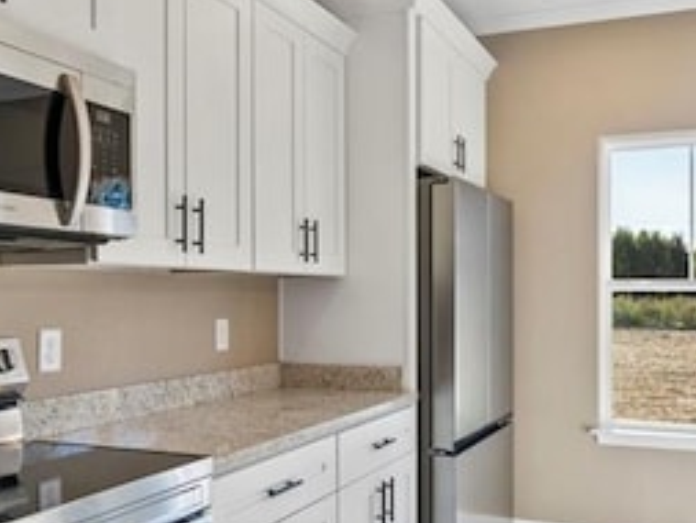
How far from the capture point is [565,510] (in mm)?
3938

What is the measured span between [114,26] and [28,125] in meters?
0.42

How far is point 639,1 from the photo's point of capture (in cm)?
379

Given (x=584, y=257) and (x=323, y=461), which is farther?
(x=584, y=257)

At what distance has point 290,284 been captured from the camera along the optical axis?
3421 millimetres

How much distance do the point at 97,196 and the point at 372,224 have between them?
148cm

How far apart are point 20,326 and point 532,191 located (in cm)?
270

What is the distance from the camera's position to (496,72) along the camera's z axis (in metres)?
4.20

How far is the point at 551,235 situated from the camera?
406cm

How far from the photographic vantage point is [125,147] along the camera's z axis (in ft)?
6.75

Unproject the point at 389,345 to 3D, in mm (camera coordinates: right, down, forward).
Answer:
(178, 347, 3203)

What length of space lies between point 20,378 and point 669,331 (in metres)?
3.00

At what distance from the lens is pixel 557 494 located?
156 inches

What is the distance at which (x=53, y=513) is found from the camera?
1.43 metres

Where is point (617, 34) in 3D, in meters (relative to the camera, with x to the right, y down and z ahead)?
(1.37, -1.14, 3.95)

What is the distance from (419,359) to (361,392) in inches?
10.6

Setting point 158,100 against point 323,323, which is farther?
point 323,323

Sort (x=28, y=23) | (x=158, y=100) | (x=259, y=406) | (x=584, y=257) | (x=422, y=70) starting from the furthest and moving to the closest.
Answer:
(x=584, y=257) > (x=422, y=70) > (x=259, y=406) > (x=158, y=100) > (x=28, y=23)

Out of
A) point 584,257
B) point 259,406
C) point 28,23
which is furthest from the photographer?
point 584,257

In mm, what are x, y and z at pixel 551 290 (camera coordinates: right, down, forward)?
(1072, 157, 4042)

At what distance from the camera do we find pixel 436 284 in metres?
3.19

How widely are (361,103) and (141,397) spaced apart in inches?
59.1

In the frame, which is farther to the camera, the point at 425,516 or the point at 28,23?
the point at 425,516
